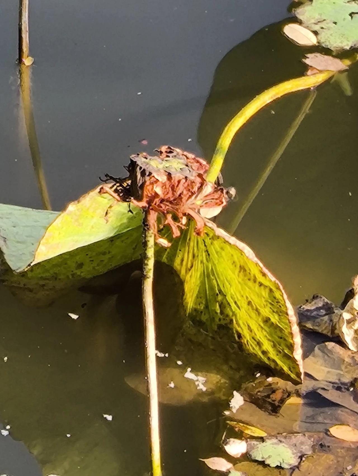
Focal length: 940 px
Input: Along the viewing direction, how far away is the green floating leaf at x=236, y=295? Reply in plain English.
Output: In this image, the depth of the green floating leaf at x=236, y=295 is roughly 74.5 centimeters.
